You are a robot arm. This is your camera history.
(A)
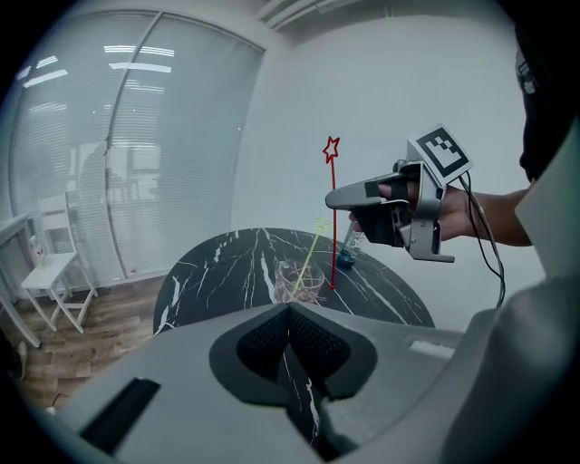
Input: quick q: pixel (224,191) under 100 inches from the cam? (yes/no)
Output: yes
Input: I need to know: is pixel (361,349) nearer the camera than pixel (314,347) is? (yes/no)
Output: yes
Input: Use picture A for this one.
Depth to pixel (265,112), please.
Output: approx. 40.7 inches
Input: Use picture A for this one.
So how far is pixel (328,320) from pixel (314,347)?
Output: approx. 0.8 inches
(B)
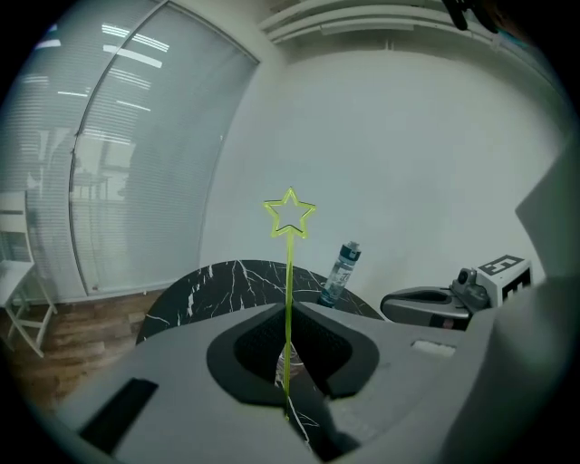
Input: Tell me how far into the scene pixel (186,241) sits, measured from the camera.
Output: approx. 42.3 inches
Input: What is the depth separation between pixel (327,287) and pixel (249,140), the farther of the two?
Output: approx. 23.0 inches
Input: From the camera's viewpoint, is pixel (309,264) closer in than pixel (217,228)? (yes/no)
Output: yes
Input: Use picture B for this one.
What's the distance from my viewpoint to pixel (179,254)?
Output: approx. 41.5 inches
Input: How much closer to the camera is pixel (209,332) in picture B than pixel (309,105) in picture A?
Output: 30.5 inches
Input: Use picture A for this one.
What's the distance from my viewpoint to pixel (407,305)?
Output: approx. 12.7 inches
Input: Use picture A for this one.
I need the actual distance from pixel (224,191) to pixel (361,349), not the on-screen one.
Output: approx. 55.8 inches
